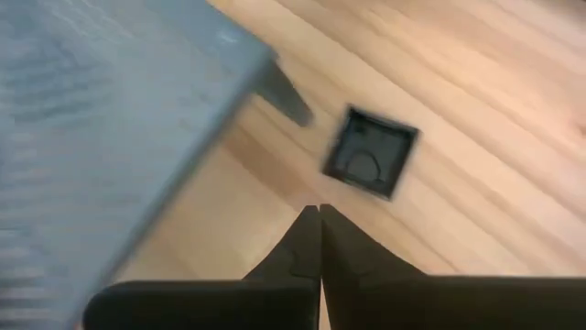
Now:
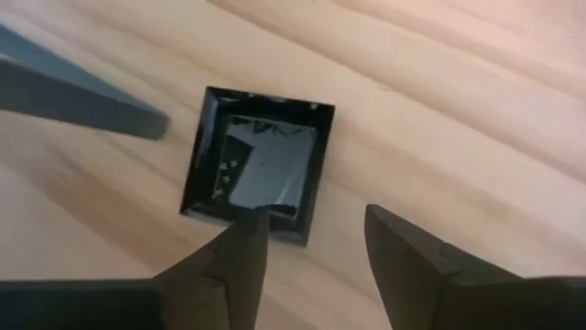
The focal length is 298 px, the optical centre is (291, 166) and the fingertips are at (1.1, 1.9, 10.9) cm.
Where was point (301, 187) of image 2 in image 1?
[389, 171]
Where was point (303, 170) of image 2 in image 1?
[392, 161]
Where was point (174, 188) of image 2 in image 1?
[313, 159]
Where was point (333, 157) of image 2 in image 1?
[411, 157]
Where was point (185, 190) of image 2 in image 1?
[323, 162]
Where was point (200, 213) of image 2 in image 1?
[329, 176]
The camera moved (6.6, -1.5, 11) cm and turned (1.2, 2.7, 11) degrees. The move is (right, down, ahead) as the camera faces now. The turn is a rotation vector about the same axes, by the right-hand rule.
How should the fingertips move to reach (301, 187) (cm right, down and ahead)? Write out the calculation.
Same point in image 1: (389, 171)
Lens distortion: small
Without the rotation = (389, 171) rotated by (-1.2, -2.7, -11) degrees = (374, 160)
Disparity in x = 374 − 301 = 73 px
Pixels from centre = 374 − 291 = 83 px
Depth = (focal length × move right − pixels from centre × move ahead) / disparity = (298 × 6.6 − 83 × 11) / 73 = (1966.8 − 913) / 73 = 1053.8 / 73 = 14.4 cm
Right of the camera = (x − centre x) × depth / focal length = (301 − 291) × 14.4 / 298 = 0.5 cm
Down from the camera = (y − centre y) × depth / focal length = (187 − 166) × 14.4 / 298 = 1.0 cm
From the fingertips = (right, down, depth) − fingertips = (0.5, 1.0, 14.4) − (1.1, 1.9, 10.9) = (-0.6, -0.9, 3.5) cm
Between the fingers? no
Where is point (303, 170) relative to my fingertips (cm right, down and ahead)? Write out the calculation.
Same point in image 1: (392, 161)
Lens distortion: small
Without the rotation = (392, 161) rotated by (-1.2, -2.7, -11) degrees = (374, 150)
Disparity in x = 374 − 303 = 71 px
Pixels from centre = 374 − 291 = 83 px
Depth = (focal length × move right − pixels from centre × move ahead) / disparity = (298 × 6.6 − 83 × 11) / 71 = (1966.8 − 913) / 71 = 1053.8 / 71 = 14.8 cm
Right of the camera = (x − centre x) × depth / focal length = (303 − 291) × 14.8 / 298 = 0.6 cm
Down from the camera = (y − centre y) × depth / focal length = (170 − 166) × 14.8 / 298 = 0.2 cm
From the fingertips = (right, down, depth) − fingertips = (0.6, 0.2, 14.8) − (1.1, 1.9, 10.9) = (-0.5, -1.7, 3.9) cm
Between the fingers? no
